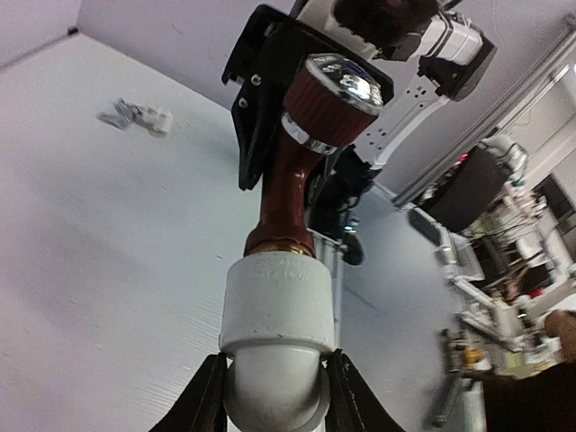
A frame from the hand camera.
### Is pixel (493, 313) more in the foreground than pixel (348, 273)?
no

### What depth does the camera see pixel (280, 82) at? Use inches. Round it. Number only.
6

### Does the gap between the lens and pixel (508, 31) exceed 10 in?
yes

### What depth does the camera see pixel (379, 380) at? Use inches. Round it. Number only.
18

